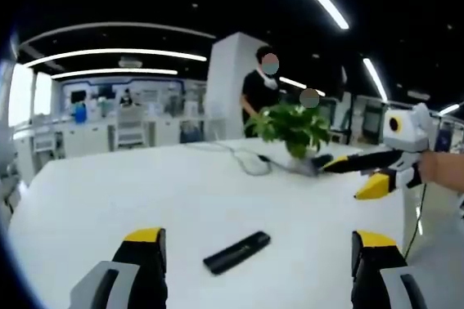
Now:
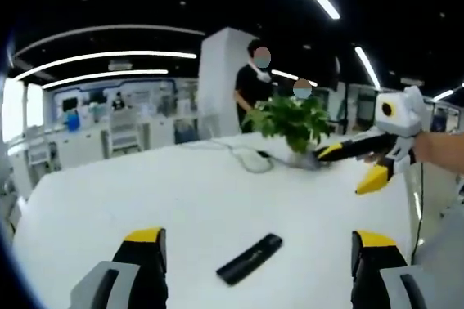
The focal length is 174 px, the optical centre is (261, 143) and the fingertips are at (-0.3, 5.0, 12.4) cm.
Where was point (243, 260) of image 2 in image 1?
[230, 253]
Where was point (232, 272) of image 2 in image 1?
[218, 263]
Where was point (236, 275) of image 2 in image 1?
[222, 266]
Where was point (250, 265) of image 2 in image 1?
[237, 258]
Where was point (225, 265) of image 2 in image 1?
[212, 255]
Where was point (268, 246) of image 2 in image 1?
[257, 243]
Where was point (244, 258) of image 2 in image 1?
[231, 251]
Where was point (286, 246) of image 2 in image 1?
[275, 244]
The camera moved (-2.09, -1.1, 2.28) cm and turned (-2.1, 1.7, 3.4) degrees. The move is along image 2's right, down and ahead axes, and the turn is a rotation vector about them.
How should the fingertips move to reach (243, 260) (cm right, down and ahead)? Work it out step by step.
Match in image 1: (230, 253)
Lens distortion: too large to triangulate
Depth ≈ 26.3 cm
Right of the camera ≈ -3.2 cm
Down from the camera ≈ 21.2 cm
Offset = (right, down, depth) - fingertips = (-3.2, 21.2, 26.3) - (-0.3, 5.0, 12.4) = (-2.9, 16.2, 13.9) cm
Would the fingertips close on that exact spot? no
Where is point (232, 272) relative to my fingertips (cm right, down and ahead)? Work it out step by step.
Match in image 1: (218, 263)
Lens distortion: too large to triangulate
Depth ≈ 23.3 cm
Right of the camera ≈ -4.9 cm
Down from the camera ≈ 21.9 cm
Offset = (right, down, depth) - fingertips = (-4.9, 21.9, 23.3) - (-0.3, 5.0, 12.4) = (-4.6, 16.9, 10.9) cm
Would the fingertips close on that exact spot? no
